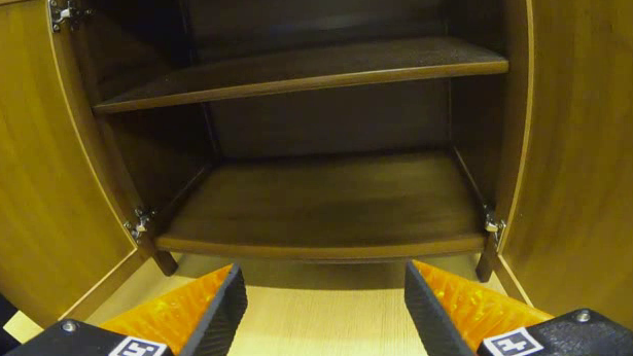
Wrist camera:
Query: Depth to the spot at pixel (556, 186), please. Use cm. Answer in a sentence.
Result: Relative to the camera, the spot at pixel (556, 186) sits at a depth of 25.4 cm.
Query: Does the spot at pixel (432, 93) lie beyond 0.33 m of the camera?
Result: Yes.
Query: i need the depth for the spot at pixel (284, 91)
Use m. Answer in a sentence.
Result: The z-distance from the camera to the spot at pixel (284, 91) is 0.344 m.
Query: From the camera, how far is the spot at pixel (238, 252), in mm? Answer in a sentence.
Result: The spot at pixel (238, 252) has a depth from the camera of 521 mm.
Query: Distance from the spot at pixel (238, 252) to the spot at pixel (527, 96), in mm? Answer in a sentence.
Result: A straight line from the spot at pixel (527, 96) to the spot at pixel (238, 252) would be 479 mm long.
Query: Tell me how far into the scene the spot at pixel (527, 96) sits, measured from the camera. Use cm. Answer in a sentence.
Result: In this image, the depth of the spot at pixel (527, 96) is roughly 27.3 cm.
